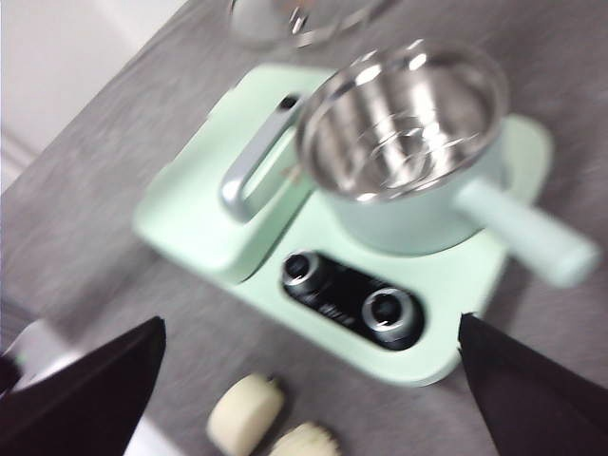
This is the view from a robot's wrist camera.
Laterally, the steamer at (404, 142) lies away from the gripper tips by 7.4cm right.
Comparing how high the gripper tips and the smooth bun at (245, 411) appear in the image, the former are higher.
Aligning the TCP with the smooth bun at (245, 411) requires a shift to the left.
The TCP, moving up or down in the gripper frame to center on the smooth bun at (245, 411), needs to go 19.1cm down.
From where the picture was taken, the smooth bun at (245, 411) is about 34.4cm away.
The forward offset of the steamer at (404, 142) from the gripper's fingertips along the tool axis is 24.3cm.
